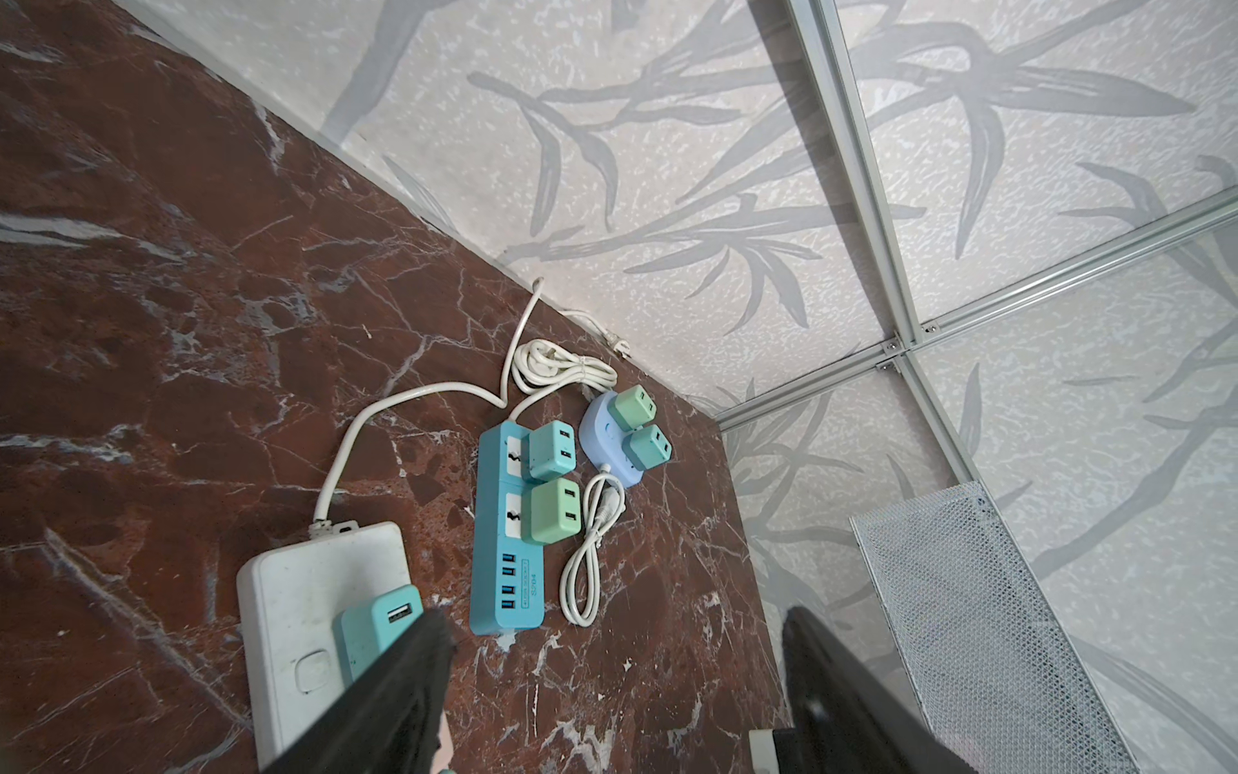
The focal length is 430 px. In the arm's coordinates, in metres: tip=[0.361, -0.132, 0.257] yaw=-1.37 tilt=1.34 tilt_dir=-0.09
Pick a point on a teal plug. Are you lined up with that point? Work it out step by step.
Teal plug: at (647, 447)
Where the gripper would land if lowered vertically: (211, 734)
Gap right in the picture ≈ 0.280 m
Gap up in the picture ≈ 0.273 m
Picture right, in the arm's axes = (cos(yaw), sin(yaw)) = (cos(-1.37), sin(-1.37)) = (0.199, -0.980)
Picture up, in the arm's axes = (-sin(yaw), cos(yaw)) = (0.980, 0.199)
Move = gap right × picture right + gap up × picture up = 0.280 × (0.199, -0.980) + 0.273 × (0.980, 0.199) = (0.323, -0.220) m
Goal = tip + move = (0.361, -0.132) + (0.323, -0.220) = (0.684, -0.352) m
Distance to move = √(0.323² + (-0.220)²) = 0.391 m
Lined up (within 0.02 m)? 0.391 ≥ 0.02, so no
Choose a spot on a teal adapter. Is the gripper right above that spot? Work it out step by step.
Teal adapter: at (376, 622)
Where the gripper would land if lowered vertically: (211, 734)
Gap right in the picture ≈ 0.026 m
Gap up in the picture ≈ 0.039 m
Picture right, in the arm's axes = (cos(yaw), sin(yaw)) = (cos(-1.37), sin(-1.37)) = (0.199, -0.980)
Picture up, in the arm's axes = (-sin(yaw), cos(yaw)) = (0.980, 0.199)
Move = gap right × picture right + gap up × picture up = 0.026 × (0.199, -0.980) + 0.039 × (0.980, 0.199) = (0.043, -0.018) m
Goal = tip + move = (0.361, -0.132) + (0.043, -0.018) = (0.404, -0.150) m
Distance to move = √(0.043² + (-0.018)²) = 0.047 m
Lined up (within 0.02 m)? 0.047 ≥ 0.02, so no
